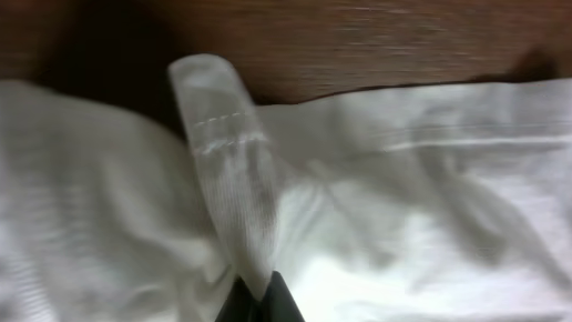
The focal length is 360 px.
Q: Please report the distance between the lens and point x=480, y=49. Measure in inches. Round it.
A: 5 inches
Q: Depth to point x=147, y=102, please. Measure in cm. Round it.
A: 10 centimetres
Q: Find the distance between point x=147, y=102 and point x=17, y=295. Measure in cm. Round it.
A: 7 centimetres
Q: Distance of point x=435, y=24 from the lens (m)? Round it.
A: 0.12 metres
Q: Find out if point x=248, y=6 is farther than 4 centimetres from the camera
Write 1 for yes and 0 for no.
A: 1
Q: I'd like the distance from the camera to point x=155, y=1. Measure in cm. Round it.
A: 9 centimetres
